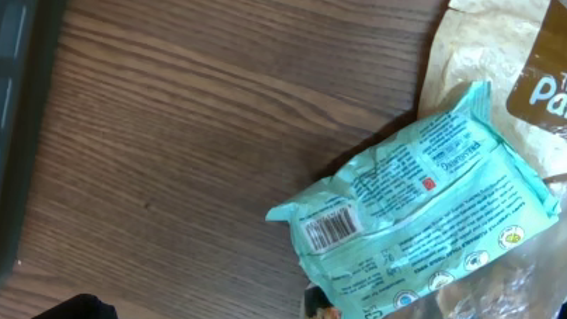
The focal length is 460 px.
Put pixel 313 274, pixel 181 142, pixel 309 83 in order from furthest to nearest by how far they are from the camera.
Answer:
pixel 181 142, pixel 309 83, pixel 313 274

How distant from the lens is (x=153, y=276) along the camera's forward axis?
11.61 inches

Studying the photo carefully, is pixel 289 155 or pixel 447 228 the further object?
pixel 289 155

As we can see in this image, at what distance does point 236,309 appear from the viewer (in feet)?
0.938

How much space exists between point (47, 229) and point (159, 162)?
91mm

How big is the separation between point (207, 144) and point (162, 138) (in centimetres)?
2.8

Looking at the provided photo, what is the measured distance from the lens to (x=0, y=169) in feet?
0.847

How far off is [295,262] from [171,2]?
0.547 feet

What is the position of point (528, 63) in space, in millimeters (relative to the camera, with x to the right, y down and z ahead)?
(113, -44, 201)

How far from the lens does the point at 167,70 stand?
273mm

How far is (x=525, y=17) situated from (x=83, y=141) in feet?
0.846

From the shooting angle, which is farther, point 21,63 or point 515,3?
point 21,63

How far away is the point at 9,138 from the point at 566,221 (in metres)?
0.286

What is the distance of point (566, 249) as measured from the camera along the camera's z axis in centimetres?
20.0

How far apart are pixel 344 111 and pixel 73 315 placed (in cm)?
19.0

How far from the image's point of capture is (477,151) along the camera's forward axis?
19.5 centimetres

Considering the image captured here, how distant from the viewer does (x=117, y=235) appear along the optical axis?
296 millimetres

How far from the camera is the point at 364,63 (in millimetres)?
249

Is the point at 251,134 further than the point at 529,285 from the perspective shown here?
Yes

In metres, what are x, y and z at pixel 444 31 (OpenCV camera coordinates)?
(0.078, -0.062, 0.214)

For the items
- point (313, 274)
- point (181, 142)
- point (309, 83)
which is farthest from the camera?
point (181, 142)

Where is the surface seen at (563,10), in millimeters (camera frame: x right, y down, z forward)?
(137, -73, 209)

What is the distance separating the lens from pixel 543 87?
19.9 centimetres
